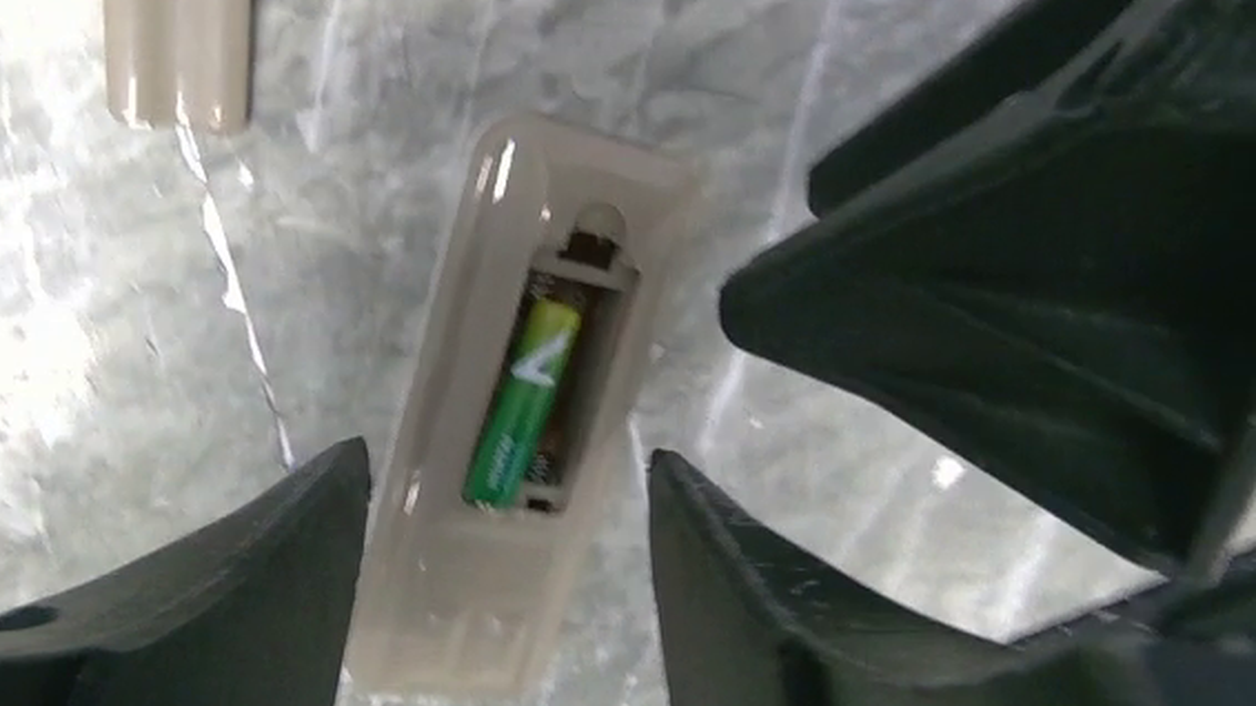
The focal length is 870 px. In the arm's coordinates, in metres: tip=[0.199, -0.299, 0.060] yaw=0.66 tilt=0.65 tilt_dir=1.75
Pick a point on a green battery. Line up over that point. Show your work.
Green battery: pixel (504, 456)
Going straight down, the gripper lands at: (469, 412)
Gap right in the picture: about 0.005 m
Gap up in the picture: about -0.008 m
Picture right, in the arm's axes = (cos(yaw), sin(yaw)) = (cos(0.66), sin(0.66)) = (0.790, 0.613)
Picture up, in the arm's axes = (-sin(yaw), cos(yaw)) = (-0.613, 0.790)
Move = gap right * picture right + gap up * picture up = 0.005 * (0.790, 0.613) + (-0.008) * (-0.613, 0.790) = (0.009, -0.003) m
Goal = tip + move = (0.199, -0.299) + (0.009, -0.003) = (0.208, -0.302) m
Length of the move = sqrt(0.009^2 + (-0.003)^2) = 0.009 m
Already lined up (within 0.02 m)? 0.009 < 0.02, so yes
